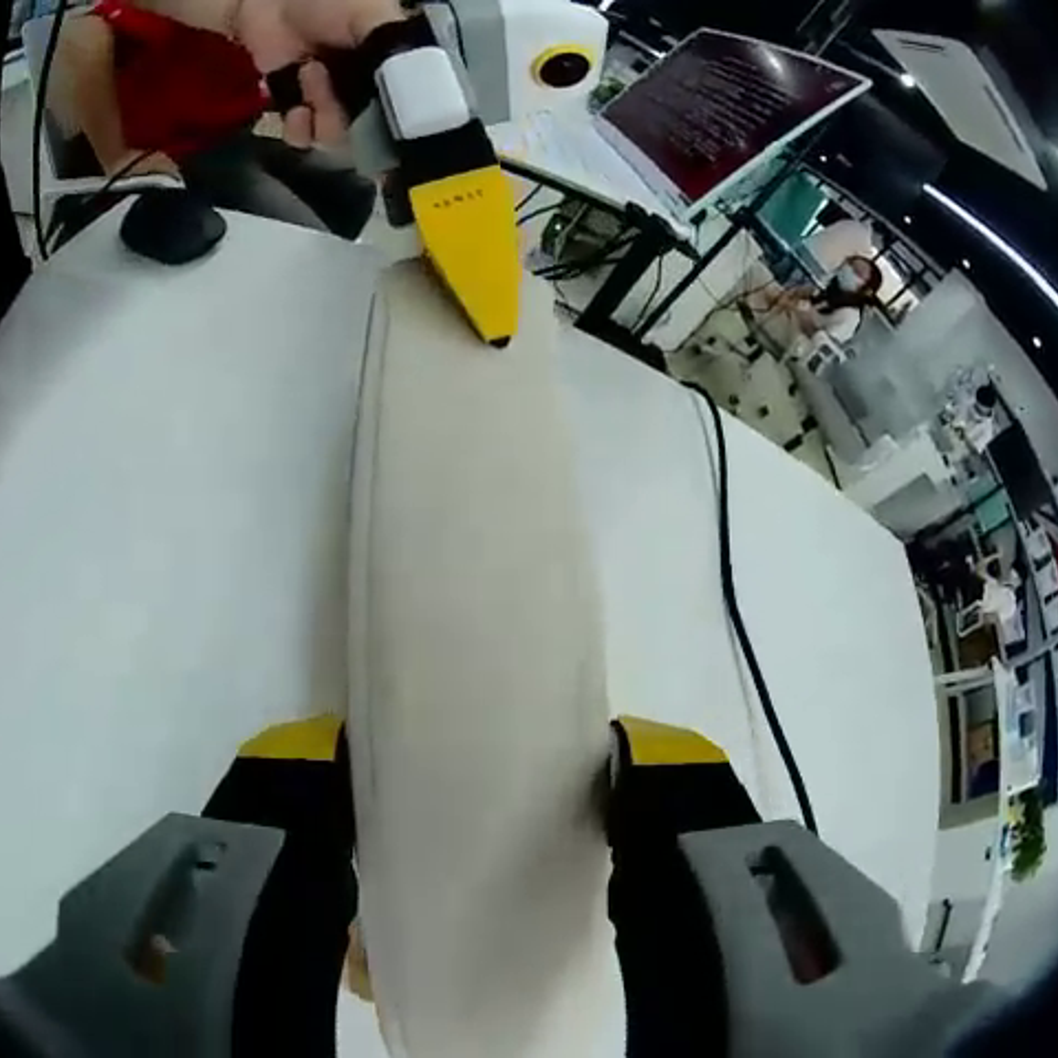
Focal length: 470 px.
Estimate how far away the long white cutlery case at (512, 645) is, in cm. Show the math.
Actual size ≈ 5.7 cm
Opposite edges: (346, 651), (602, 643)
Apparent size = √((602 - 346)² + (651 - 643)²) = 256 px
Distance = focal length · actual size / apparent size = 470 · 5.7 / 256 = 10.5 cm
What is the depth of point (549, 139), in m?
0.319
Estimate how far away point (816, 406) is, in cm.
167.7
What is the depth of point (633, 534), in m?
0.278
